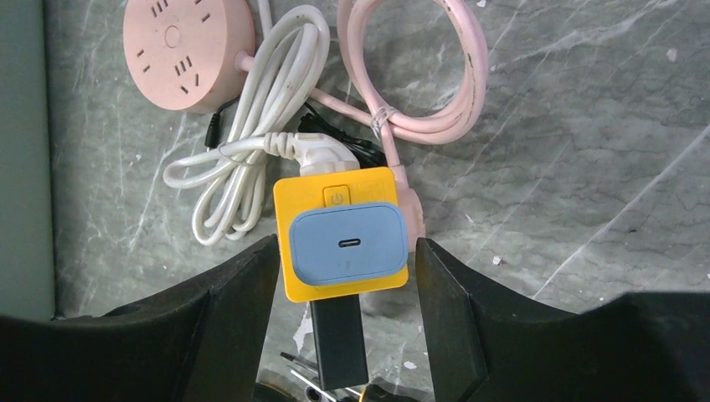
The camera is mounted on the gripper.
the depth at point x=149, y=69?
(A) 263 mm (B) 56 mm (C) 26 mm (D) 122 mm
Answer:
(A)
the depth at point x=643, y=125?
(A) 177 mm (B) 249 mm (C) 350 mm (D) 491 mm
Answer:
(A)
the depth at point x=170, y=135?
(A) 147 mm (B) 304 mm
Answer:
(B)
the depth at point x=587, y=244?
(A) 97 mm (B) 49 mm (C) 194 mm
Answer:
(C)
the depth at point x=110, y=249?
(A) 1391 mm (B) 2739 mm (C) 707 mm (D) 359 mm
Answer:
(D)
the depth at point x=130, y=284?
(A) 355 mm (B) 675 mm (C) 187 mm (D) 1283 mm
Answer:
(A)
